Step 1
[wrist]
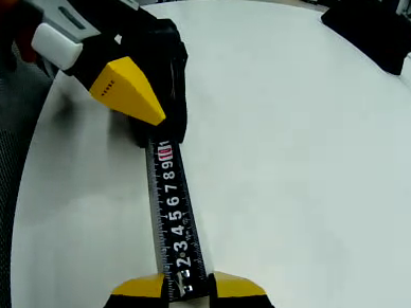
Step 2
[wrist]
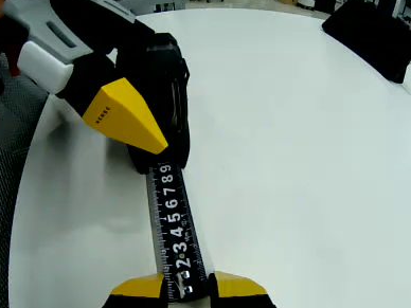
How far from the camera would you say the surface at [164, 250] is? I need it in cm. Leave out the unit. 11.5
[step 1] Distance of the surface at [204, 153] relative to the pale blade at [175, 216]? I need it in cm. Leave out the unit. 6.3
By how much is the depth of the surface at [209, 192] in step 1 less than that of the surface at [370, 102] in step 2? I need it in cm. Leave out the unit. 9.9
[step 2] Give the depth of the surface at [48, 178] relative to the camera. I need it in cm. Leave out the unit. 15.8
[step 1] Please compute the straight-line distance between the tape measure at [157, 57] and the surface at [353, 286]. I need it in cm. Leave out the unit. 21.3
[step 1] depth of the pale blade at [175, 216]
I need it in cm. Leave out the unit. 13.0
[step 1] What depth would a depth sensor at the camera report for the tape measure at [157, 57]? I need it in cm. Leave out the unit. 14.0
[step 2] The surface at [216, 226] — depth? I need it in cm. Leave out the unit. 14.2
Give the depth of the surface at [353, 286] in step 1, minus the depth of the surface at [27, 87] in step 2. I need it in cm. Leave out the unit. -9.4
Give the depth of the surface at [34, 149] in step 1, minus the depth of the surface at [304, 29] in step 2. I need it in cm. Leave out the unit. -24.7
